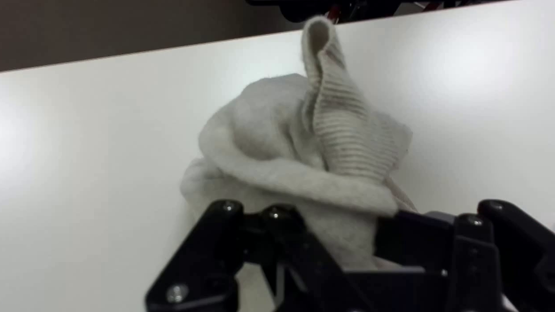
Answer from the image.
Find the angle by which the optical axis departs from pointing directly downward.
14 deg
